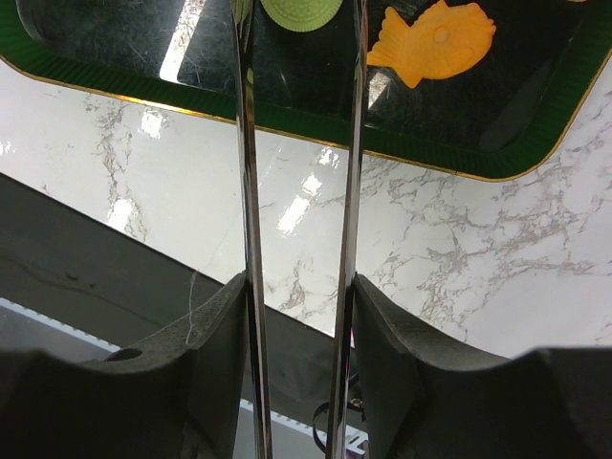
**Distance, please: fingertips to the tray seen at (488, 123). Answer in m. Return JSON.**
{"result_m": 0.154}

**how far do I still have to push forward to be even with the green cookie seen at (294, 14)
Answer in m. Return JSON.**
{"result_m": 0.125}

